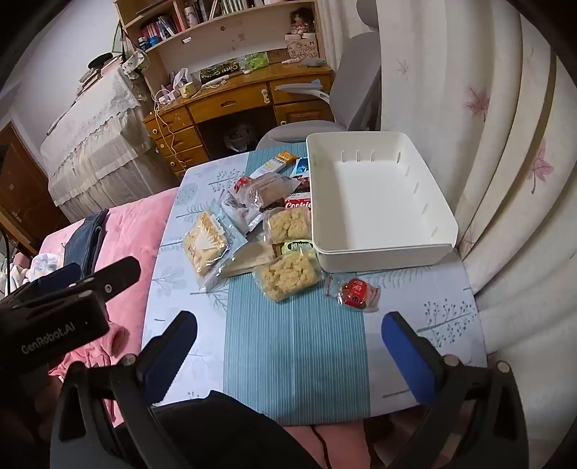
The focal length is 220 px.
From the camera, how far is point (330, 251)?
311 mm

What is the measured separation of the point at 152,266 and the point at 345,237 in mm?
610

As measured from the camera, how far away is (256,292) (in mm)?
384

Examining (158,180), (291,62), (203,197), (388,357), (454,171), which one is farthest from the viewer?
(158,180)

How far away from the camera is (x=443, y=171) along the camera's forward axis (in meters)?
0.358

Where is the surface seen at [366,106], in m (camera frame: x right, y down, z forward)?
(0.250, -0.456, 0.572)

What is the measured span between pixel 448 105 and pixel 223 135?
1.620 metres

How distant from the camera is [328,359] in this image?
1.005 feet

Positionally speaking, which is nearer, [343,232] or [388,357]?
[388,357]

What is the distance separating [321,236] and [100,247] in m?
0.983

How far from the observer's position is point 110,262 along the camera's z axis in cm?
67.9

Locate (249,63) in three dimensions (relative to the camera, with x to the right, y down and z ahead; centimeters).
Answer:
(-26.7, -122.7, 106.4)

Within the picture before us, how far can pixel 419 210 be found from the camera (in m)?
0.414

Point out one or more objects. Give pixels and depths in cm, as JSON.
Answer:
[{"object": "small red snack", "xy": [356, 294], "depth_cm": 31.7}]

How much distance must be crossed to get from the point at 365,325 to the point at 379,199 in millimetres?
271

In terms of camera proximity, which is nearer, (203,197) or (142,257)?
(203,197)

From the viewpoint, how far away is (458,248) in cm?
34.9

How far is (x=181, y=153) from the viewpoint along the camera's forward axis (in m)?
1.281
